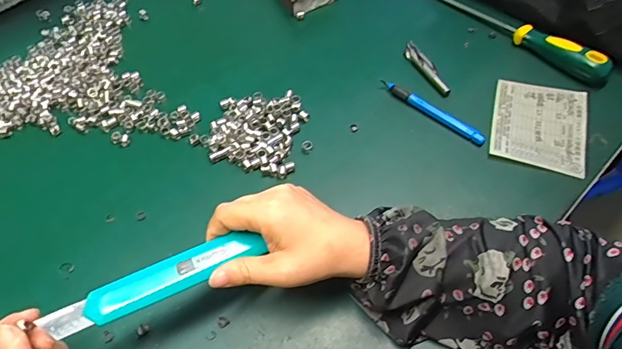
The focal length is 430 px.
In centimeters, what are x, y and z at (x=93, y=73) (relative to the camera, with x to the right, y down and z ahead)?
(-25.3, -11.7, 50.1)

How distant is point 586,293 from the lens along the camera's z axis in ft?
0.974

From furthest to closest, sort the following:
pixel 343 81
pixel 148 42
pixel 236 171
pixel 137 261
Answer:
pixel 148 42 > pixel 343 81 > pixel 236 171 > pixel 137 261

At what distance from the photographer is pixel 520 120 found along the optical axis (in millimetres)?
451

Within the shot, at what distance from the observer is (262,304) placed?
360 mm

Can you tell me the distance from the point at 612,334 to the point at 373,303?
149 millimetres

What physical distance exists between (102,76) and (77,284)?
247 mm

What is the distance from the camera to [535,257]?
0.306m

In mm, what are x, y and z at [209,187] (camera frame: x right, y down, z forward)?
(-99, 13, 423)

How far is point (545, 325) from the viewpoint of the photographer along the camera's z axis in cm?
30.2

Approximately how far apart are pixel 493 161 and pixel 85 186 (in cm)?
40.9

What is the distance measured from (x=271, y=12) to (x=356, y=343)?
43.6cm

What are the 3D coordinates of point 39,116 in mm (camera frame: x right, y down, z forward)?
(-300, -64, 478)

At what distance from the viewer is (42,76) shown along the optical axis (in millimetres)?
510

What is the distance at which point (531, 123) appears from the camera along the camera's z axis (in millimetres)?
451

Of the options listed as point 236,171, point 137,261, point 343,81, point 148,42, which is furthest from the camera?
point 148,42

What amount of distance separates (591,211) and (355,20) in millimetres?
423

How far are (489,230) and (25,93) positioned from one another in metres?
0.509

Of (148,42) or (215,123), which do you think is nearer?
(215,123)

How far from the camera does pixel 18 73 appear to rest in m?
0.515

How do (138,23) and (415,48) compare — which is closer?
(415,48)

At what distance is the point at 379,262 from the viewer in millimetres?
305

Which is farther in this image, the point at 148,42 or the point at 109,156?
the point at 148,42
